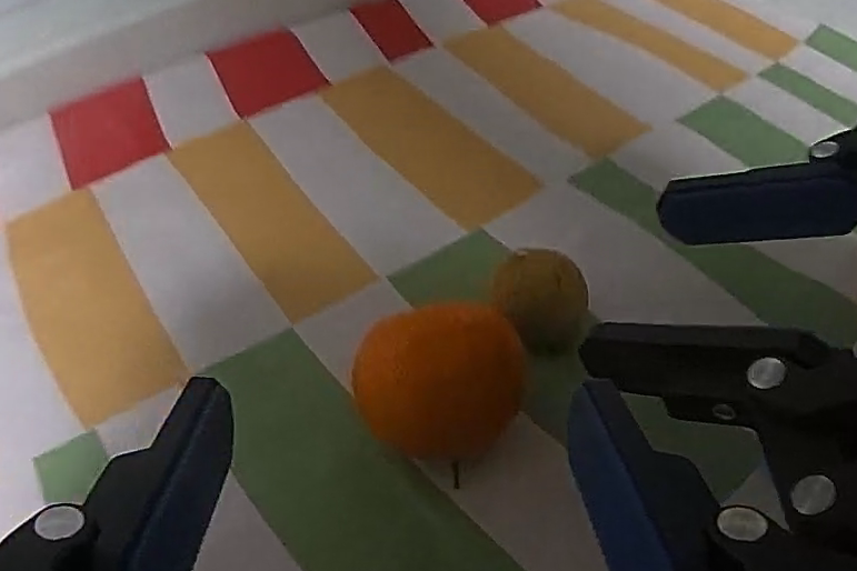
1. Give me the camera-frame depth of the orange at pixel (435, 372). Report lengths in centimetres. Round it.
14 centimetres.
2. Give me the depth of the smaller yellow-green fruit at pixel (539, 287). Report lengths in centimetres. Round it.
18 centimetres.
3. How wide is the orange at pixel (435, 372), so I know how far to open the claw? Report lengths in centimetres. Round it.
4 centimetres.
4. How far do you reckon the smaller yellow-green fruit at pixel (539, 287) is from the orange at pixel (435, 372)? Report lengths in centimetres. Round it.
5 centimetres.
